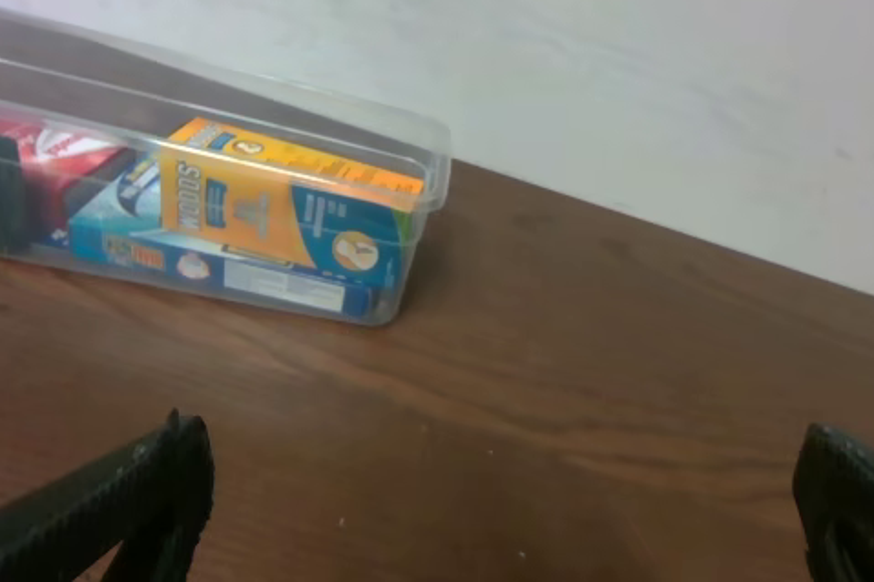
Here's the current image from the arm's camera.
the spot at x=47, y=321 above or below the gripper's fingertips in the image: Above.
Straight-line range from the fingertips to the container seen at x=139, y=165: 290 mm.
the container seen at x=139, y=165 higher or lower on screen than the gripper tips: Higher.
